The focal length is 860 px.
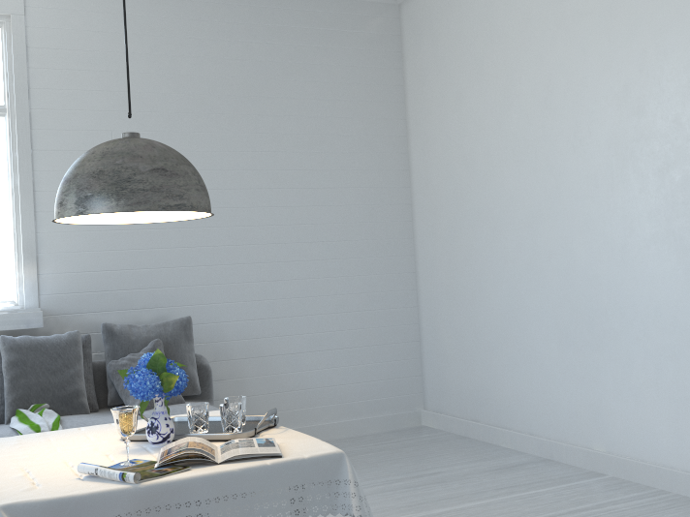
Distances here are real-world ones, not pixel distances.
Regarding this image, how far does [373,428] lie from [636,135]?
3419 mm

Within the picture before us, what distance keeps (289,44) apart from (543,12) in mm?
2253

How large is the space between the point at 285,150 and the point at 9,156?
2.07 metres

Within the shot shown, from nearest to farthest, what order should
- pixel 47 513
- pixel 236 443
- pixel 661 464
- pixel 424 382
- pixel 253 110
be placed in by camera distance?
pixel 47 513 < pixel 236 443 < pixel 661 464 < pixel 253 110 < pixel 424 382

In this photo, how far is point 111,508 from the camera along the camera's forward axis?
261 centimetres

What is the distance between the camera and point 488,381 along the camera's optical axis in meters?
6.44

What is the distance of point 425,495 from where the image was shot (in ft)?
16.6

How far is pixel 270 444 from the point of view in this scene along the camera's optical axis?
3074mm

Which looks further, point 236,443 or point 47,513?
point 236,443

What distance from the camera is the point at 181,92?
262 inches

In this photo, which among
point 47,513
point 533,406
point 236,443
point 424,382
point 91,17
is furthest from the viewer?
point 424,382

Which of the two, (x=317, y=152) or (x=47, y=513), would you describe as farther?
(x=317, y=152)

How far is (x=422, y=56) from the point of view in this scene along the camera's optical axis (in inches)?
280

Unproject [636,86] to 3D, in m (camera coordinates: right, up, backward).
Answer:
(1.68, 0.99, -4.89)

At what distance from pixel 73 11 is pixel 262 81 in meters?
1.50

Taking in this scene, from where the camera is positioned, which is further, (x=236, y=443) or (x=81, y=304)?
(x=81, y=304)

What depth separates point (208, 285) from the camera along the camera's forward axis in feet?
21.9

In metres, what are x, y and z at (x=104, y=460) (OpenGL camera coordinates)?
(-0.86, -0.72, -3.12)

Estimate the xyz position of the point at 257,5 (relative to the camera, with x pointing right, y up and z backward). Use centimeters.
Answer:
(-71, 204, -692)

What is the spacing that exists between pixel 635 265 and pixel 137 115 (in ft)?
12.4

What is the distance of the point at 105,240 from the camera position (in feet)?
20.9

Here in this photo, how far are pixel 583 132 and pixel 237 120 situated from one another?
9.17ft

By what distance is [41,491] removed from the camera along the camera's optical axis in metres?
2.69
